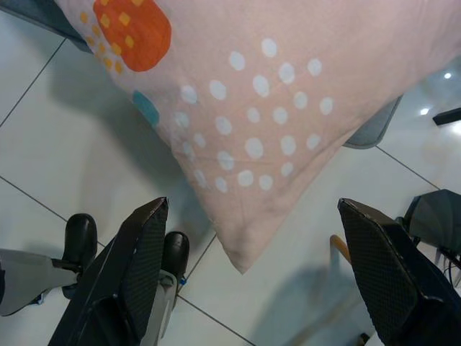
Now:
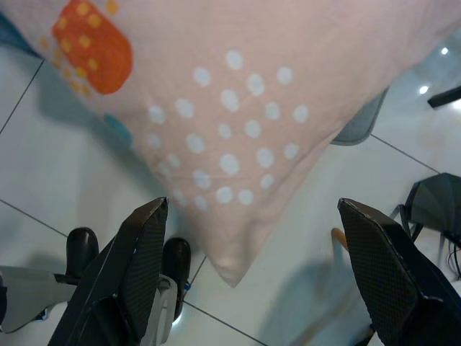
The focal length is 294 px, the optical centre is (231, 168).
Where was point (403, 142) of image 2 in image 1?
[406, 156]
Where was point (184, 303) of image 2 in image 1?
[179, 297]
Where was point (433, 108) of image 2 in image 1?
[437, 126]
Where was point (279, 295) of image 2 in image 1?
[273, 298]
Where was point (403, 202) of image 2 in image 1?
[402, 215]
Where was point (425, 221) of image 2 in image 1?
[422, 235]
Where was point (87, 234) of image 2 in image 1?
[87, 221]
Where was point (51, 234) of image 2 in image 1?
[50, 217]
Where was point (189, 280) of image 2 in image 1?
[185, 275]
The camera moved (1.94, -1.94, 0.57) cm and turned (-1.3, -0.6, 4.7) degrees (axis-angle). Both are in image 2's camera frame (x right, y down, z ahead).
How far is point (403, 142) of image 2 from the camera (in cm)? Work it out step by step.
Same point in image 1: (406, 156)
Lens distortion: small
Corrected for the turn = (406, 156) rotated by (1.3, 0.6, -4.7) degrees = (409, 135)
Shift in y = 135 - 142 = -7 px, too small to triangulate
Depth by eye ≈ 79.1 cm
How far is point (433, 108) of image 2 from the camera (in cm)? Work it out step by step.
Same point in image 1: (437, 126)
Lens distortion: small
Corrected for the turn = (437, 126) rotated by (1.3, 0.6, -4.7) degrees = (438, 102)
Shift in y = 102 - 108 = -6 px, too small to triangulate
Depth by eye ≈ 81.0 cm
